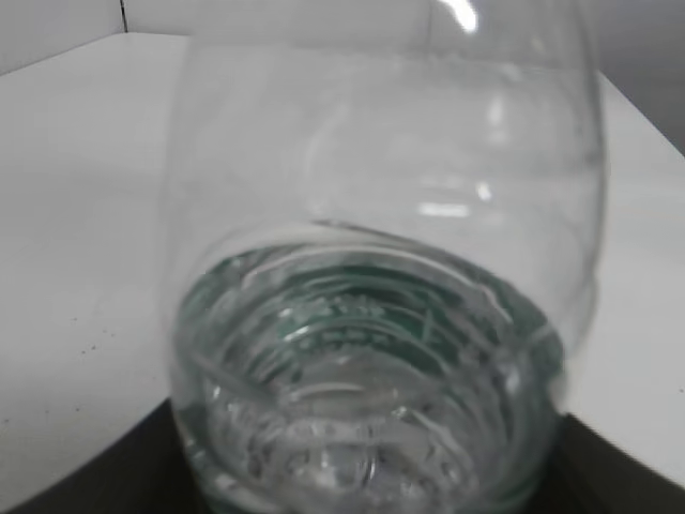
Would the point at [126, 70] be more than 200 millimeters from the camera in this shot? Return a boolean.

true

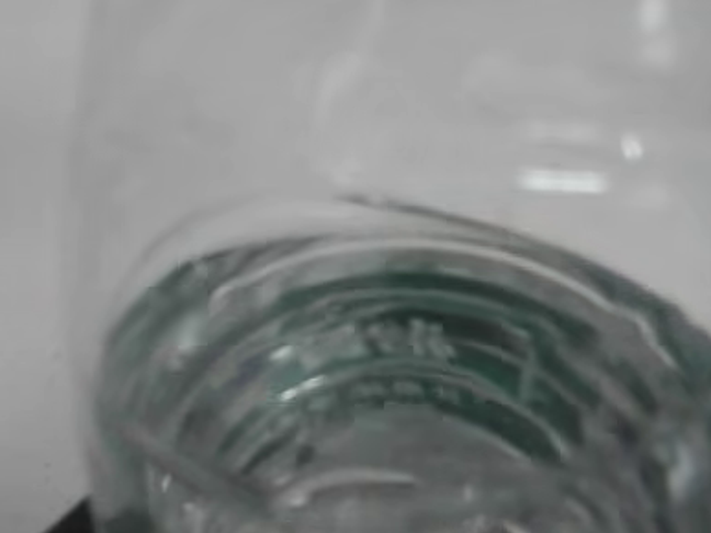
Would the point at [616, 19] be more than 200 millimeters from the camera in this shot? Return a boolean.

true

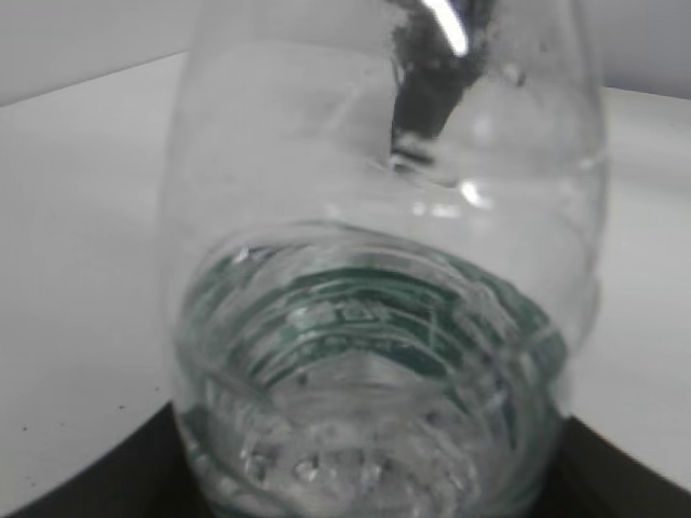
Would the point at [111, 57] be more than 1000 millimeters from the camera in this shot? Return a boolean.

false

